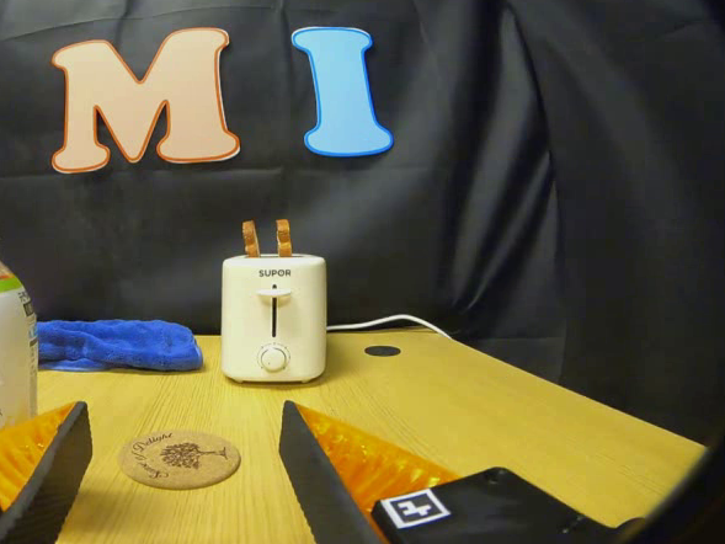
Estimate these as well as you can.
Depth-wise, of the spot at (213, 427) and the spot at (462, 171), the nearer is the spot at (213, 427).
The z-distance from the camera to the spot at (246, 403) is 41 cm.
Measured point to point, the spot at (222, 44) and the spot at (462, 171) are 56 cm apart.
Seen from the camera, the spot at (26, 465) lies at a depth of 7 cm.
